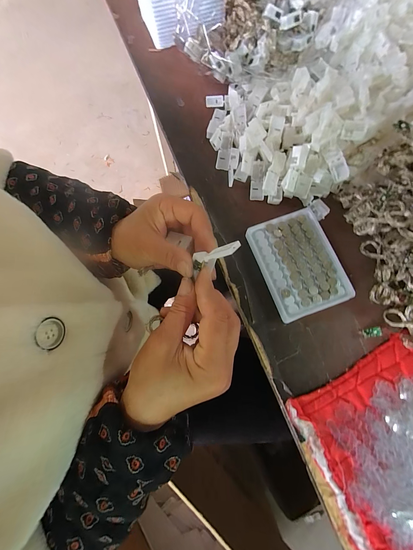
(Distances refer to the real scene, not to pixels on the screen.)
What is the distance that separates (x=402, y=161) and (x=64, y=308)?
0.366 m

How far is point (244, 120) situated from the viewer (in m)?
0.357

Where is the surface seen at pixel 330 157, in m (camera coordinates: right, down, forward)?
(0.159, -0.152, 0.307)

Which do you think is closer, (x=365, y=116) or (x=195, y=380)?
(x=195, y=380)

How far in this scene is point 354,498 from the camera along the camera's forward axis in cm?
25.4

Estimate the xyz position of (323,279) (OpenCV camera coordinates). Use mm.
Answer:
(148, 6, 301)

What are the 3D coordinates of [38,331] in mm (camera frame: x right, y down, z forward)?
(-121, 41, 172)

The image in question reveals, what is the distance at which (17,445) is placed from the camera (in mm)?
141

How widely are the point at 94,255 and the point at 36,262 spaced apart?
55 millimetres

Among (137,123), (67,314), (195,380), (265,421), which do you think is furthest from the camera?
(137,123)

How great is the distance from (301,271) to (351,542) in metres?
0.291

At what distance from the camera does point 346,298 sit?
300mm

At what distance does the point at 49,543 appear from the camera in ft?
0.643

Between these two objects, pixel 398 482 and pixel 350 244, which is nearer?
pixel 398 482

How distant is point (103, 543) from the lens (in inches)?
7.93

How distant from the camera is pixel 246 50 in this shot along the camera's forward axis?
36.7 centimetres

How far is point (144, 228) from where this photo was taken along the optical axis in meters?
0.230

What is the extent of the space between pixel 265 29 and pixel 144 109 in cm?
120.0

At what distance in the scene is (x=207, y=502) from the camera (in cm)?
54.7

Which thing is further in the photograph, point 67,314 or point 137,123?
point 137,123

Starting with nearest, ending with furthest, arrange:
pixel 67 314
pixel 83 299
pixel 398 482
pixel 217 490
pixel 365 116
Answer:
pixel 67 314
pixel 83 299
pixel 398 482
pixel 365 116
pixel 217 490

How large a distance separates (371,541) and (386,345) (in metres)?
0.199

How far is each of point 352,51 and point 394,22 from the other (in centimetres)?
5.9
